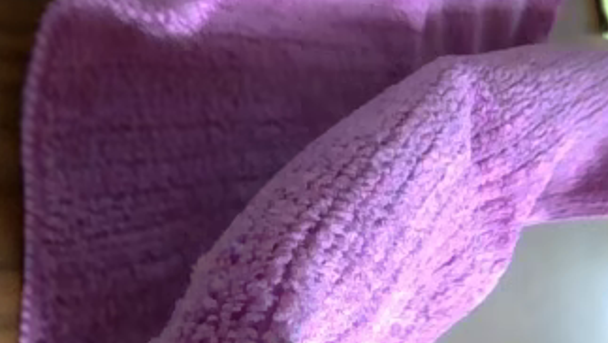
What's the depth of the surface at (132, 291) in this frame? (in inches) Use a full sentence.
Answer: The range from the camera to the surface at (132, 291) is 5.4 in.
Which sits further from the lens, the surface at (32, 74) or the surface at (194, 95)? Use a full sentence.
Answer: Of the surface at (194, 95) and the surface at (32, 74), the one with the larger depth is the surface at (194, 95).
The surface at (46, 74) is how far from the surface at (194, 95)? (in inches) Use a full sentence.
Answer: The distance from the surface at (194, 95) to the surface at (46, 74) is 1.5 in.
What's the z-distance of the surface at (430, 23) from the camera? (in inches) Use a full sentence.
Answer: In this image, the depth of the surface at (430, 23) is roughly 9.0 in.
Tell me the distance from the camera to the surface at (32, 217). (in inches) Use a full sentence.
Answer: The surface at (32, 217) appears at a camera distance of 4.7 in.
